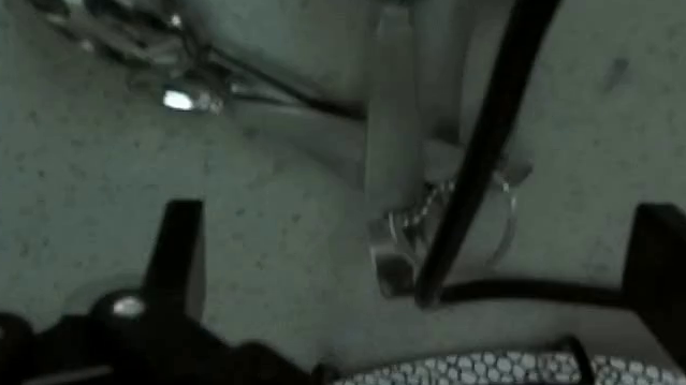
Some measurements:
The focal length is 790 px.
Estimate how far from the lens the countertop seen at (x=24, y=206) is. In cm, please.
21.8 centimetres.
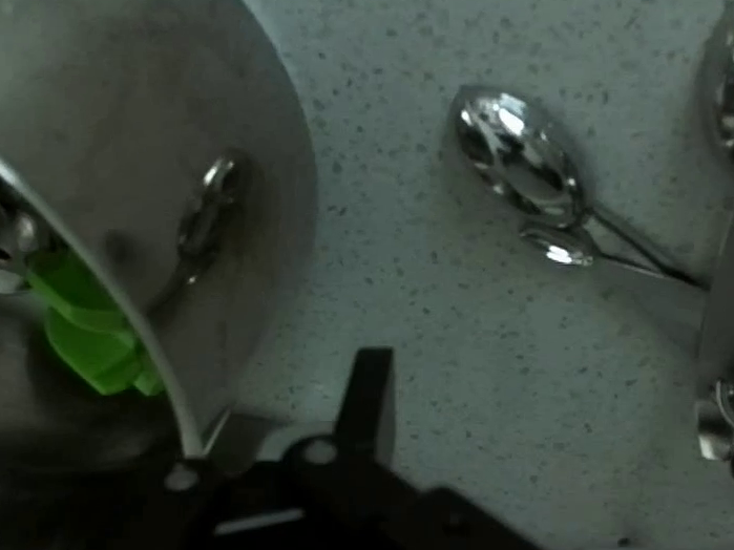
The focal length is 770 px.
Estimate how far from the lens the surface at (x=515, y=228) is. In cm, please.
22.5 centimetres.
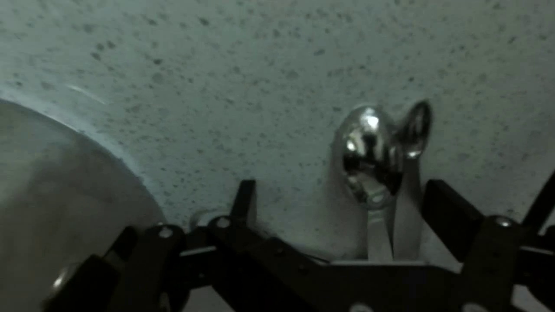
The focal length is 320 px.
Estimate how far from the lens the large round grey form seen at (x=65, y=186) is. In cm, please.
10.4 centimetres.
